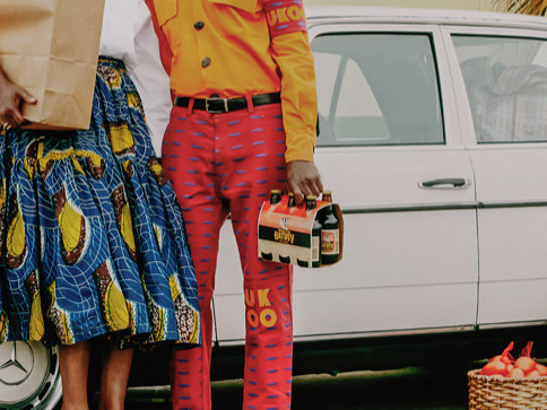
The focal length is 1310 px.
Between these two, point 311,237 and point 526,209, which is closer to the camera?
point 311,237

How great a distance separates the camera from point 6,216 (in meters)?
4.14

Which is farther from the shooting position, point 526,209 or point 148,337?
point 526,209

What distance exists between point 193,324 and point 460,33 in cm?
172

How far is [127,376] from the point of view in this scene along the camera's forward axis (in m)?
4.34

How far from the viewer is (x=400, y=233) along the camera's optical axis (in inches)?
192

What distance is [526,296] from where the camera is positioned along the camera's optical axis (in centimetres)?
514

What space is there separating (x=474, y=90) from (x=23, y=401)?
2107 mm

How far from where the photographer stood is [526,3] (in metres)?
8.57

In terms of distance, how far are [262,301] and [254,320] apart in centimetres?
8

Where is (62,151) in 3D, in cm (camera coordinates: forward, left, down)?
(410, 66, -17)

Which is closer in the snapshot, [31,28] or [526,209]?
[31,28]

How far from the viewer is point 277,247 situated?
4100 millimetres

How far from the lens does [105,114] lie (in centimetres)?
417

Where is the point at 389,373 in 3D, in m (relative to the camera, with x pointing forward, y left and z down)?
(6.38, -0.55, 0.80)

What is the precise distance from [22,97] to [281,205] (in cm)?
88

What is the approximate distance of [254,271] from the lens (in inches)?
171

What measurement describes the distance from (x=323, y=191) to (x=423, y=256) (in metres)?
0.67

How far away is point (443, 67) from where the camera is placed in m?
5.09

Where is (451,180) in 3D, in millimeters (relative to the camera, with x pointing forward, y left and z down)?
(4939, -660, -95)

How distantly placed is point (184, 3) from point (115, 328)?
3.52ft
